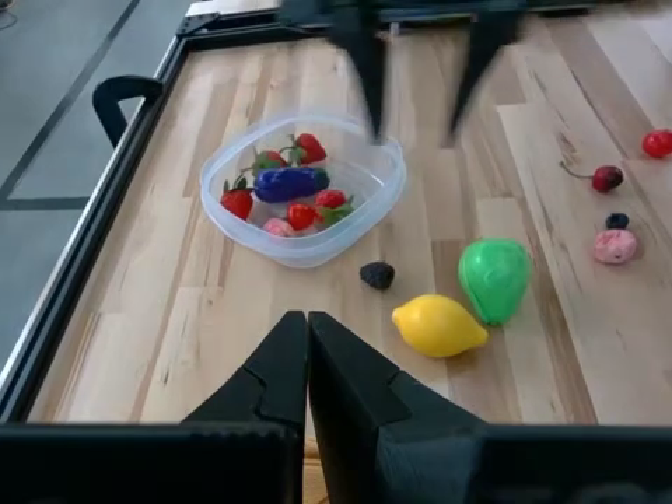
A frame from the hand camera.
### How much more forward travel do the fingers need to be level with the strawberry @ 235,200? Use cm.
35.0

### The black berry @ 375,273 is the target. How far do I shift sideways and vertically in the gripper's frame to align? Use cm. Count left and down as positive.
[-7.4, 8.5]

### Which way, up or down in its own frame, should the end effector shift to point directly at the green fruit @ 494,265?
down

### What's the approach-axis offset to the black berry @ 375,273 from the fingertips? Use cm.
25.1

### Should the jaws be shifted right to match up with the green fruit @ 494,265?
yes

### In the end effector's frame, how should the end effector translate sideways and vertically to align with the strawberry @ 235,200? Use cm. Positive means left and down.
[4.8, 4.7]

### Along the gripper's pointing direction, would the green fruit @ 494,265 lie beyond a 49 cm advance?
no

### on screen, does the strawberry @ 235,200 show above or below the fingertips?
above

